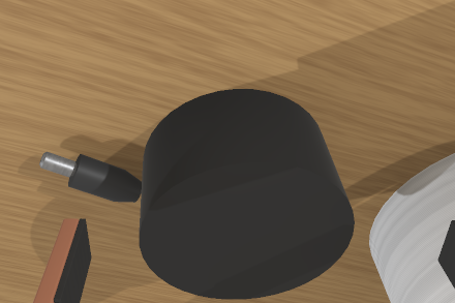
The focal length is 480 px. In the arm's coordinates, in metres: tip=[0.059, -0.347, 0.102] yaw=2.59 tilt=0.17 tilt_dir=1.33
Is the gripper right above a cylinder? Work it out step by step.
Cylinder: pixel (241, 198)
Where the gripper would land: (257, 202)
Error right in the picture ≈ -0.005 m
Error up in the picture ≈ 0.002 m
Picture right, in the arm's axes = (cos(yaw), sin(yaw)) = (cos(2.59), sin(2.59)) = (-0.852, 0.524)
Picture up, in the arm's axes = (-sin(yaw), cos(yaw)) = (-0.524, -0.852)
Move = error right * picture right + error up * picture up = -0.005 * (-0.852, 0.524) + 0.002 * (-0.524, -0.852) = (0.003, -0.004) m
New position = tip + move = (0.059, -0.347) + (0.003, -0.004) = (0.062, -0.351) m
Distance to move = sqrt(0.003^2 + (-0.004)^2) = 0.005 m
Lined up (within 0.02 m)? 0.005 < 0.02, so yes
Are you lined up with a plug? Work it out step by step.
Plug: pixel (95, 177)
Where the gripper would land: (257, 202)
Error right in the picture ≈ -0.047 m
Error up in the picture ≈ -0.011 m, ignoring height (the point only appears above the landing spot because of the viewpoint)
Picture right, in the arm's axes = (cos(yaw), sin(yaw)) = (cos(2.59), sin(2.59)) = (-0.852, 0.524)
Picture up, in the arm's axes = (-sin(yaw), cos(yaw)) = (-0.524, -0.852)
Move = error right * picture right + error up * picture up = -0.047 * (-0.852, 0.524) + (-0.011) * (-0.524, -0.852) = (0.046, -0.015) m
New position = tip + move = (0.059, -0.347) + (0.046, -0.015) = (0.105, -0.362) m
Distance to move = sqrt(0.046^2 + (-0.015)^2) = 0.048 m
Lined up (within 0.02 m)? 0.048 >= 0.02, so no
